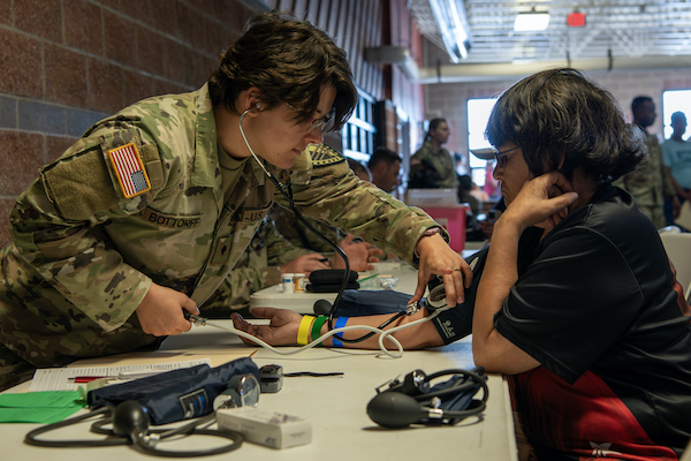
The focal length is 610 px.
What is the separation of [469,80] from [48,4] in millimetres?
9859

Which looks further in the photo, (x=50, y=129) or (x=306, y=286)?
(x=50, y=129)

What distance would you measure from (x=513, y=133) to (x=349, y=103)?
377 mm

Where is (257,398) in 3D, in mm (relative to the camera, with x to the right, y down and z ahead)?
(-131, 249, 901)

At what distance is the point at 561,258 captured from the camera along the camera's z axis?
3.34 ft

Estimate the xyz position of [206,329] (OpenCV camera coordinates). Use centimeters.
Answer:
(-35, 25, 154)

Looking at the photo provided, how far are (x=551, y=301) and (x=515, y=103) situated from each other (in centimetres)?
42

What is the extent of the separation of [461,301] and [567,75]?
49 centimetres

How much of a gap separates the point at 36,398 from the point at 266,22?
832mm

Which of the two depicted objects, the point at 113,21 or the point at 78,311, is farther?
the point at 113,21

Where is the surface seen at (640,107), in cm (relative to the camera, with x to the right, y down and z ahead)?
(255, -106, 523)

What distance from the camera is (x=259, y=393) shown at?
92 cm

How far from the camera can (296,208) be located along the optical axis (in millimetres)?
1483

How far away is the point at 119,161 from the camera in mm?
1031

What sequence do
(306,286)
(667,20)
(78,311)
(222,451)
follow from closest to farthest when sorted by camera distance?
(222,451) < (78,311) < (306,286) < (667,20)

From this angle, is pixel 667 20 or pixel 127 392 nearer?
pixel 127 392

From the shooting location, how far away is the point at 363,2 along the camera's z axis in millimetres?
7574

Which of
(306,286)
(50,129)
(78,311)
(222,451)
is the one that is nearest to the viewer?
(222,451)

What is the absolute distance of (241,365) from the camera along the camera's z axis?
0.94 metres

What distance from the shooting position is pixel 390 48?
8.12 metres

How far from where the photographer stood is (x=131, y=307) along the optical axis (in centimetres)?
109

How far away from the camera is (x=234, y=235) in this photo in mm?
1396

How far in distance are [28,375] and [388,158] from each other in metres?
3.33
